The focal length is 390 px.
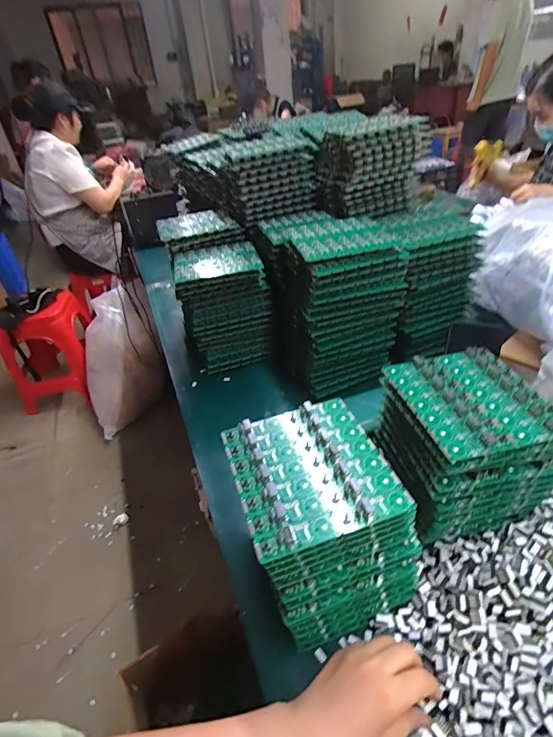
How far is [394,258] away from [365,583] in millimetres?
439

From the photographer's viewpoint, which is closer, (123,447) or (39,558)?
(39,558)

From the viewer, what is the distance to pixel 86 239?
1.732m

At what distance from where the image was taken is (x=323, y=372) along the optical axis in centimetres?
65.8

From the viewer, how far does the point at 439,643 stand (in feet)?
1.169

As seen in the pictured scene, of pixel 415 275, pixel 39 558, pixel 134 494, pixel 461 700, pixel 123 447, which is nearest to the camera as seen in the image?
pixel 461 700

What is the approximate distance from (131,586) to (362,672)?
100.5 cm

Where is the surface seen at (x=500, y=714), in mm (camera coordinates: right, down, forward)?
(179, 277, 315)

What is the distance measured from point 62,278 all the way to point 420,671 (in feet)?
7.351

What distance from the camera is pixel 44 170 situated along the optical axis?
5.604ft

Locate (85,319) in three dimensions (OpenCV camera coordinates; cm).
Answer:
(-88.4, -22.8, 181.6)

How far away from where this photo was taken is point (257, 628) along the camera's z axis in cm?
39.7

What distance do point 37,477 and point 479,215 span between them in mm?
1764

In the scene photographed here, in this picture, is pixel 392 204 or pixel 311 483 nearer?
pixel 311 483

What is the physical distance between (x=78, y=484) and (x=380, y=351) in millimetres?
1266

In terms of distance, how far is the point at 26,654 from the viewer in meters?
1.003

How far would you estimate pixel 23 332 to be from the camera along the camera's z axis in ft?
4.927

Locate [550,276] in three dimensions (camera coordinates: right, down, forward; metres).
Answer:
(0.364, -0.123, 0.523)

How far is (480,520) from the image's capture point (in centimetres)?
42.1

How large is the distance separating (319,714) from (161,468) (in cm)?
120.4

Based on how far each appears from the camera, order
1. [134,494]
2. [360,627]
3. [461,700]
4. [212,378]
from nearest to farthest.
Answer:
[461,700] → [360,627] → [212,378] → [134,494]

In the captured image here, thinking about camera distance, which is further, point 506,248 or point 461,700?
point 506,248

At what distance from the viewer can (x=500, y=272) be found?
0.658 m
